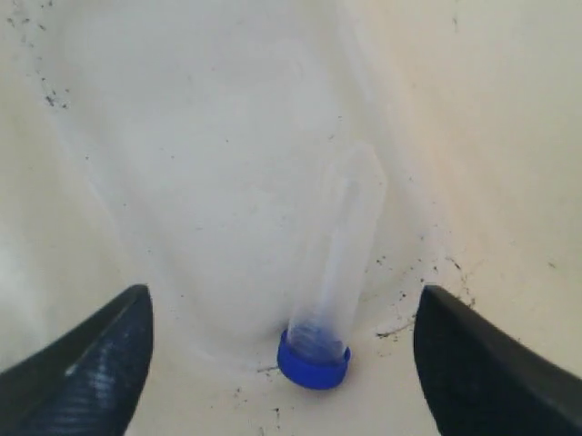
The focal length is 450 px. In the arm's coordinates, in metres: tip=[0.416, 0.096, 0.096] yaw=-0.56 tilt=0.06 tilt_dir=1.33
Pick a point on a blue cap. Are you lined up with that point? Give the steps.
Blue cap: pixel (320, 377)
Where the gripper would land: (289, 210)
Offset right in the picture: about 0.016 m
Offset up in the picture: about -0.071 m
Picture right, in the arm's axes = (cos(yaw), sin(yaw)) = (cos(-0.56), sin(-0.56)) = (0.847, -0.531)
Picture up, in the arm's axes = (-sin(yaw), cos(yaw)) = (0.531, 0.847)
Move = offset right * picture right + offset up * picture up = 0.016 * (0.847, -0.531) + (-0.071) * (0.531, 0.847) = (-0.024, -0.069) m
Goal = tip + move = (0.416, 0.096) + (-0.024, -0.069) = (0.392, 0.027) m
Distance to move = sqrt((-0.024)^2 + (-0.069)^2) = 0.073 m
Lined up (within 0.02 m)? 0.073 >= 0.02, so no
